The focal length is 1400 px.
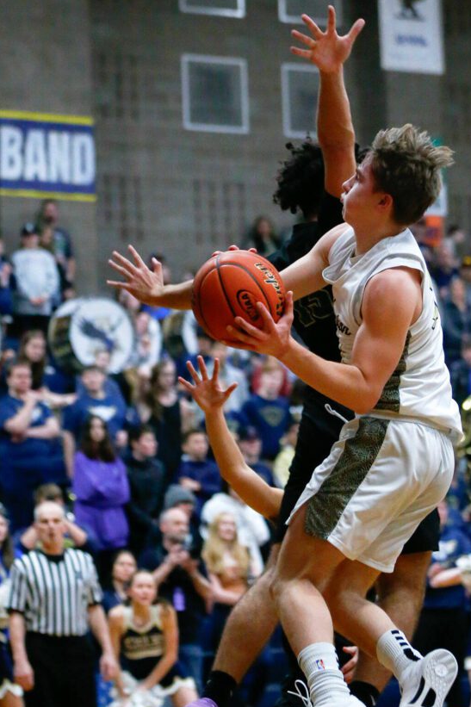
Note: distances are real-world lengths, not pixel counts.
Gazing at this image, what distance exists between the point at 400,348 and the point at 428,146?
656mm

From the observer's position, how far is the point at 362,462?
4480 mm

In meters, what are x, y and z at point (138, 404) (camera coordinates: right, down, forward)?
(-0.82, 0.43, 11.83)

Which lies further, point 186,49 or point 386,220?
point 186,49

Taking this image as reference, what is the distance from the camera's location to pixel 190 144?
59.9ft

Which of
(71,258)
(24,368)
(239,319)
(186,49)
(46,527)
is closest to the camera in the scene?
(239,319)

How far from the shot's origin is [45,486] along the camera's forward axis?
9.44 meters

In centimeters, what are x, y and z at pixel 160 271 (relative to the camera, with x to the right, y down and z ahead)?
(-27, -30, 512)

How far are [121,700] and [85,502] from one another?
1.74 metres

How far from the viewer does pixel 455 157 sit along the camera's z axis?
20.3 metres

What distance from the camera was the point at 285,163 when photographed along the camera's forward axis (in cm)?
546

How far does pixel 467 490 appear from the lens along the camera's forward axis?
12579 mm

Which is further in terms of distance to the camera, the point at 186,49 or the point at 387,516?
the point at 186,49

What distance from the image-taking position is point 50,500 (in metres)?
9.16

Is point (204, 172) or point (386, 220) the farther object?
point (204, 172)

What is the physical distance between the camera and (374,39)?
62.8ft

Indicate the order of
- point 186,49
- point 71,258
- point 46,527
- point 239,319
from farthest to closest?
point 186,49 > point 71,258 > point 46,527 > point 239,319

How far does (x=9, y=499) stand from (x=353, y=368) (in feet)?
23.0

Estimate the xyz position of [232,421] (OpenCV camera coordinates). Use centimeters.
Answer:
(-3, 58, 1200)

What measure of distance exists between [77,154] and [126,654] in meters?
8.59

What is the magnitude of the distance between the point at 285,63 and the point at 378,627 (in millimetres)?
15331

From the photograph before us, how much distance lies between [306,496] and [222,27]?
14.7m

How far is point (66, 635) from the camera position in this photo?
8507 millimetres
